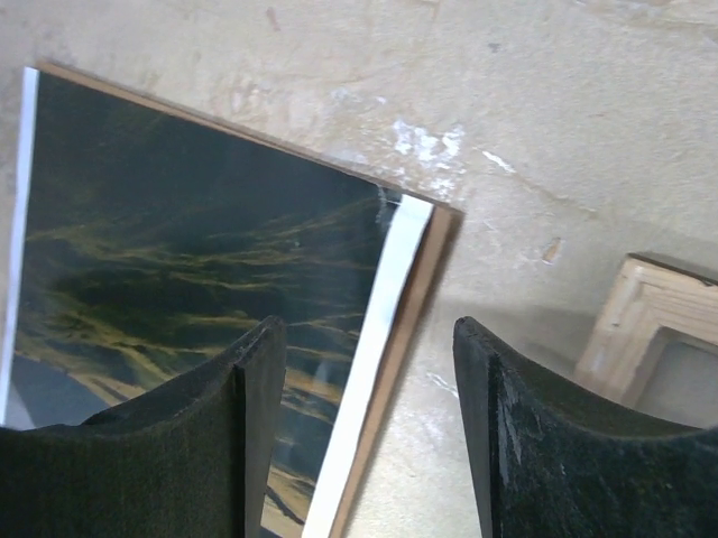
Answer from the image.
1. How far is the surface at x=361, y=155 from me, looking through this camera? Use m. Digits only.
0.196
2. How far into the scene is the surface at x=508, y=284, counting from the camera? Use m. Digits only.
0.167
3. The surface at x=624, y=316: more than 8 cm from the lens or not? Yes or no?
yes
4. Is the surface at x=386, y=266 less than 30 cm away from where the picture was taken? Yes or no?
yes
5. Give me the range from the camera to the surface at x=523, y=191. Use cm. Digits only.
16.3
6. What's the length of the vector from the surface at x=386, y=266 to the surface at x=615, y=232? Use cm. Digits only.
8.2
